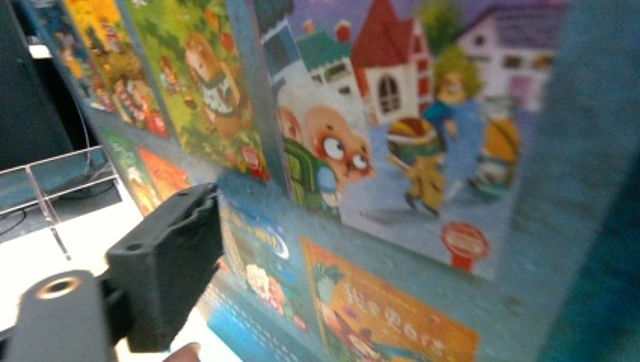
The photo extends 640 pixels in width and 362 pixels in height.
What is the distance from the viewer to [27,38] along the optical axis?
3.901ft

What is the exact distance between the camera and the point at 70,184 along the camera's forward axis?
35.4 cm

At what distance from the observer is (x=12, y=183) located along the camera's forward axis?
326mm

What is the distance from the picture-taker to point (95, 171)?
1.204 feet
